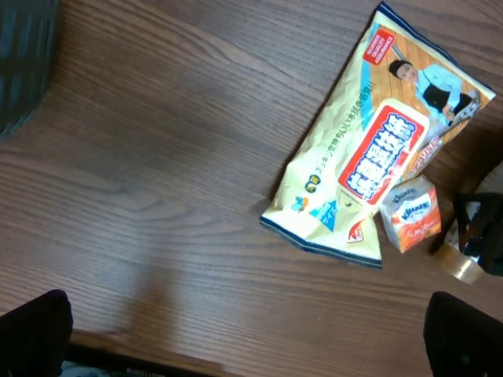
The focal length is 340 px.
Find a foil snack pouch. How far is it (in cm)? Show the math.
Position in the image: (406, 100)
Edges: (304, 249), (439, 47)
Apparent size = sqrt((439 - 304)^2 + (249 - 47)^2) = 243 px
Physical size: about 23.6 cm
Distance from the camera = focal length * physical size / apparent size = 340 * 23.6 / 243 = 33.0 cm
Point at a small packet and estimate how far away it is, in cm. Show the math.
Position in the image: (411, 211)
Edges: (398, 185), (424, 238)
Apparent size = sqrt((424 - 398)^2 + (238 - 185)^2) = 59 px
Physical size: about 6.1 cm
Distance from the camera = focal length * physical size / apparent size = 340 * 6.1 / 59 = 35.2 cm
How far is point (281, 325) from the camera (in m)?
0.41
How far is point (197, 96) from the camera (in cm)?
31.6
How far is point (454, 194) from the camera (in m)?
0.38
